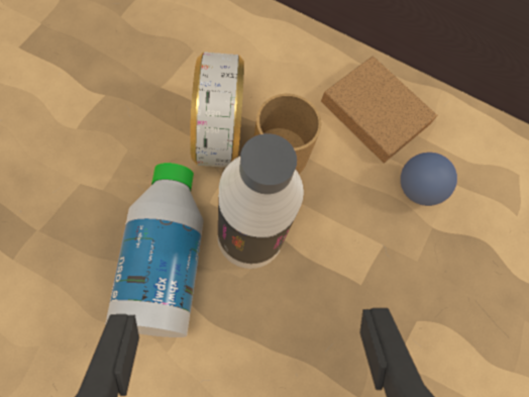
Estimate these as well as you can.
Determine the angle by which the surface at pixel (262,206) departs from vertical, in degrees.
25
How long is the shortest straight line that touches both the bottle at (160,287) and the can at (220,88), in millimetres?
6
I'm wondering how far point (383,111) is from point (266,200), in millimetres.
195
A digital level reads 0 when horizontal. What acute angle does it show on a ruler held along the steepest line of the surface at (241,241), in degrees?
90
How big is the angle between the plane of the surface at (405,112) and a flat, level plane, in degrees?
0
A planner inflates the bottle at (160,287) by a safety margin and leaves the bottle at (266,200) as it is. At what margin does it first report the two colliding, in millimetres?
11
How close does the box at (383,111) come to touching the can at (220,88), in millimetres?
72
